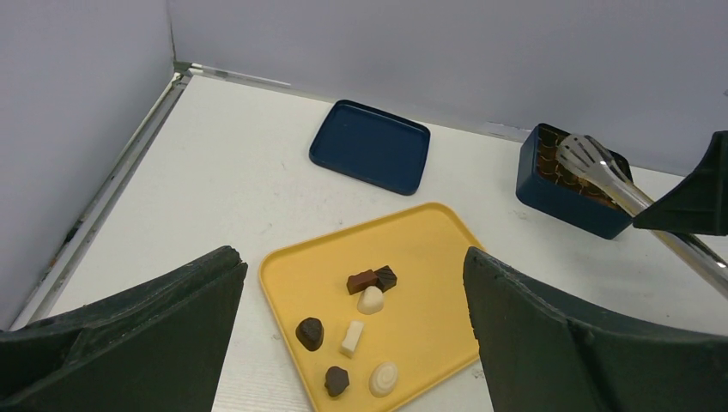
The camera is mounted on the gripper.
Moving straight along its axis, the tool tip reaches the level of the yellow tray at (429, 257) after 20 cm.
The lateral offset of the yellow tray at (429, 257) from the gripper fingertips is 10 cm right.
